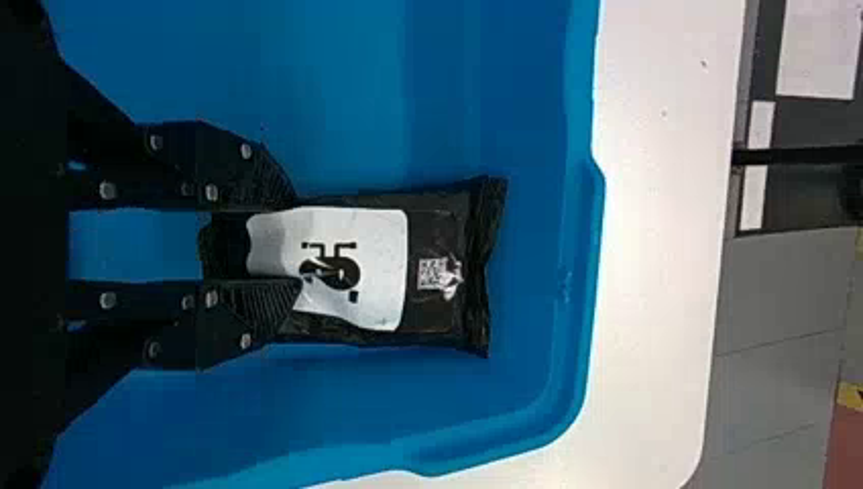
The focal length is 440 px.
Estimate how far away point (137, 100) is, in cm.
17.8
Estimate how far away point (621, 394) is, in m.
0.30
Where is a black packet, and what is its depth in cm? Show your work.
Position in the image: (385, 251)
Endpoints: (199, 246), (486, 266)
Span in pixels = sqrt((486 - 199)^2 + (266 - 246)^2) = 288 px
Actual span: about 12.6 cm
Depth = focal length * actual span / span in pixels = 440 * 12.6 / 288 = 19.2 cm
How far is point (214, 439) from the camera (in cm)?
16.1
